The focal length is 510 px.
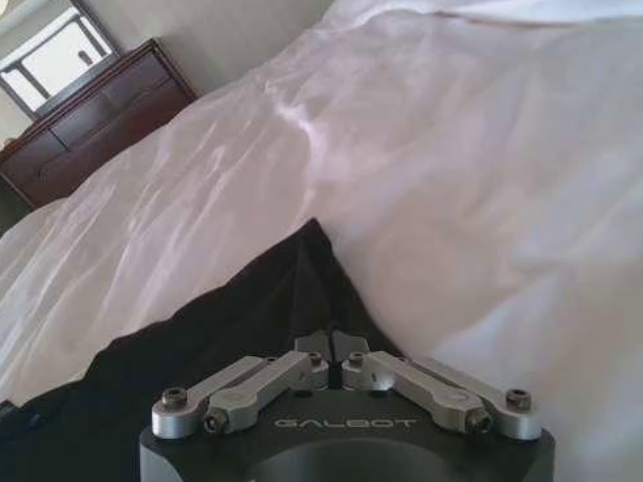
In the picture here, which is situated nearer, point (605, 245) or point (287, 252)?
point (605, 245)

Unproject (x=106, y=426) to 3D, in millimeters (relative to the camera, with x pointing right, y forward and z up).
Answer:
(-134, 318, -116)

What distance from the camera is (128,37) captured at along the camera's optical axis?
2992 millimetres

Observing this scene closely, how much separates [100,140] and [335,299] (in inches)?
109.90

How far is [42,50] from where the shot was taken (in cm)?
288.1

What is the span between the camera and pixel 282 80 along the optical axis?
0.994 metres

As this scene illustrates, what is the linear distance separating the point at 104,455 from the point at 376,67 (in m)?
0.496

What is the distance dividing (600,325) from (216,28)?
128.60 inches

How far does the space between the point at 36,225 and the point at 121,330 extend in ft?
3.282

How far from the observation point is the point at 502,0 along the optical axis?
1.665ft

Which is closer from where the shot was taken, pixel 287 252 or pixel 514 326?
pixel 514 326

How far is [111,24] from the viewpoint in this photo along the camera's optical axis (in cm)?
294.3

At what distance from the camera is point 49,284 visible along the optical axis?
678 millimetres

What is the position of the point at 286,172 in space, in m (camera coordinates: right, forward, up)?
(-0.037, 0.535, 0.072)

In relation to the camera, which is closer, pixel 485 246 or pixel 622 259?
pixel 622 259

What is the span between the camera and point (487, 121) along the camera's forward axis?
0.347 meters

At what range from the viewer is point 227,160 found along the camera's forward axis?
0.690 m

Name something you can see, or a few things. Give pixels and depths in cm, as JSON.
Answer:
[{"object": "black cloth", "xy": [193, 368], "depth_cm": 33.0}]
